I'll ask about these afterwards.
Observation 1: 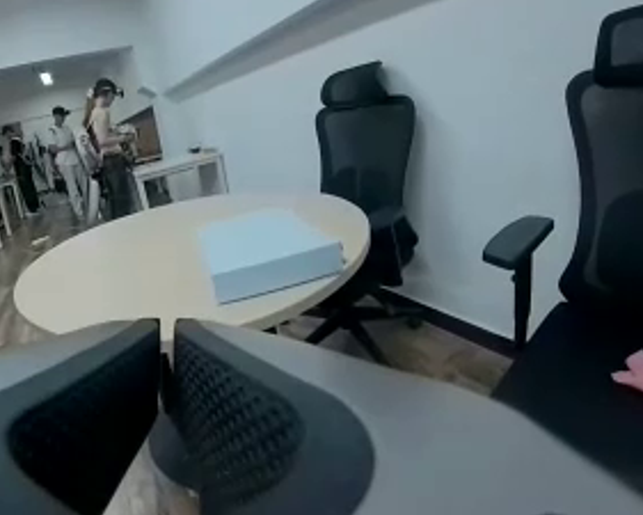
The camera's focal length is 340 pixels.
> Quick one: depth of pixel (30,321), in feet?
1.8 feet
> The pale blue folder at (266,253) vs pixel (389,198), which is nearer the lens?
the pale blue folder at (266,253)
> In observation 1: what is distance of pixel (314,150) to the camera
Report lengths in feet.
6.3 feet
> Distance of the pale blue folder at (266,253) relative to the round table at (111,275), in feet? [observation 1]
1.3 feet
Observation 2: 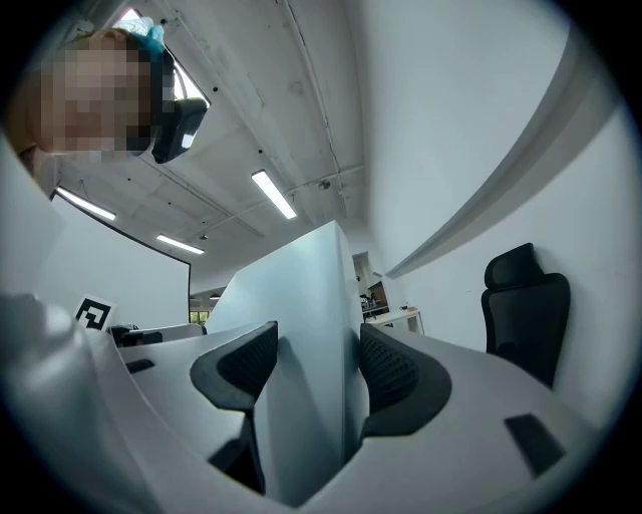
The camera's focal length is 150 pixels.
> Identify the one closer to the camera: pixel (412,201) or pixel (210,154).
pixel (412,201)
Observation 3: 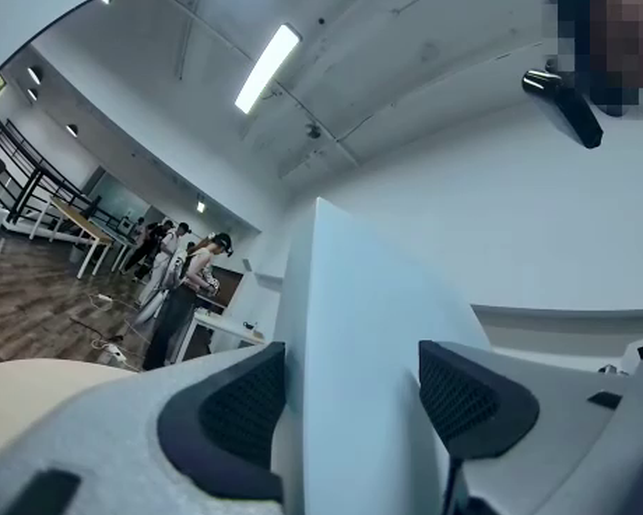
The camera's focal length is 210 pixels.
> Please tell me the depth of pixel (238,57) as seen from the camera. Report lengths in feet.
6.5 feet
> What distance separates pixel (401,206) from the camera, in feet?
4.9 feet
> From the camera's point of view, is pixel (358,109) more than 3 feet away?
yes
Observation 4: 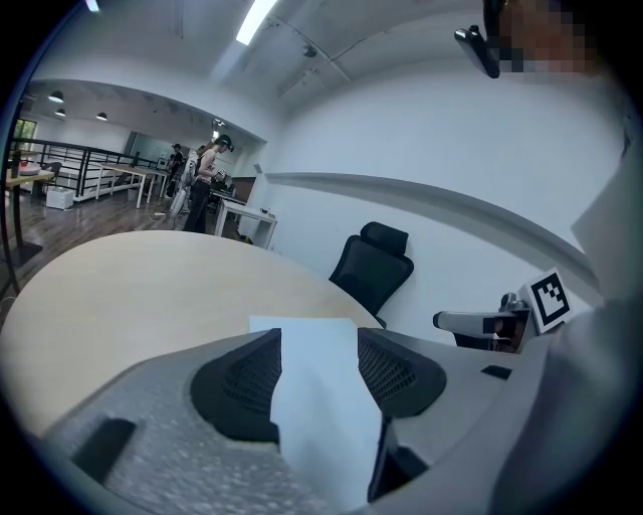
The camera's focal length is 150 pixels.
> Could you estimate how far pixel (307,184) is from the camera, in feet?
6.2 feet
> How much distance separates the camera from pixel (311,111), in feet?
6.5 feet
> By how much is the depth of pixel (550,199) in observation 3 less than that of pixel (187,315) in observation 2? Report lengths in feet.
1.2 feet
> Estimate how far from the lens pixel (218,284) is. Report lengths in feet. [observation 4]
1.2 feet
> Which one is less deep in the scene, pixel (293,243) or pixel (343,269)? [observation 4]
pixel (343,269)
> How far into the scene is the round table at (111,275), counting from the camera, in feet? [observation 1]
2.4 feet
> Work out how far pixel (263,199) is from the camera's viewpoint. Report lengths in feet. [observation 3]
11.6 feet
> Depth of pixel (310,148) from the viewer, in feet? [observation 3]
9.2 feet
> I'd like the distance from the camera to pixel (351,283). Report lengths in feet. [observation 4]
3.5 feet
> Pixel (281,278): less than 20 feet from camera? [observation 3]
yes
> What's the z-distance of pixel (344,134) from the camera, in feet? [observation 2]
5.6 feet
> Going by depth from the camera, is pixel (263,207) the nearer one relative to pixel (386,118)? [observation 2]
no
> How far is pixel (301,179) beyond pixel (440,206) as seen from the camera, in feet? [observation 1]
2.2 feet
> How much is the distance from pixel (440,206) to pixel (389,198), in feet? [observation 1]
0.7 feet
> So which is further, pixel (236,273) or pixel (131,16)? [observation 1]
pixel (131,16)
